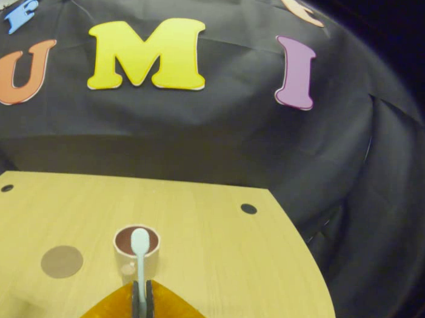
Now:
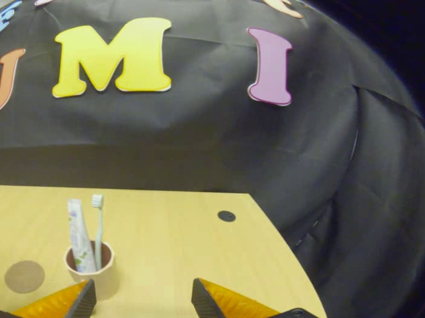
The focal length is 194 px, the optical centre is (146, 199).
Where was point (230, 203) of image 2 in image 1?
[252, 197]
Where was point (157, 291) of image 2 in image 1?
[190, 274]
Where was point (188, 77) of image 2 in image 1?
[221, 78]
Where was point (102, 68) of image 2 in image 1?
[139, 63]
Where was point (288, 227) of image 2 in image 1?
[303, 223]
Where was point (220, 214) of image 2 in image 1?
[243, 207]
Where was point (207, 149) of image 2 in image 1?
[234, 146]
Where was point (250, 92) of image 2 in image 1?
[277, 96]
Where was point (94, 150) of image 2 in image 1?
[127, 141]
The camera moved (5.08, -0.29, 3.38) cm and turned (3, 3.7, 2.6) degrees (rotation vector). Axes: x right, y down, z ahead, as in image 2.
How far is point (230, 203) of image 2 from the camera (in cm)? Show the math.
Same point in image 1: (252, 197)
Lens distortion: too large to triangulate
Estimated depth ~ 54.8 cm
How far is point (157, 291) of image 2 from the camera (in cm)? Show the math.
Same point in image 1: (190, 274)
Lens distortion: too large to triangulate
Estimated depth ~ 29.8 cm
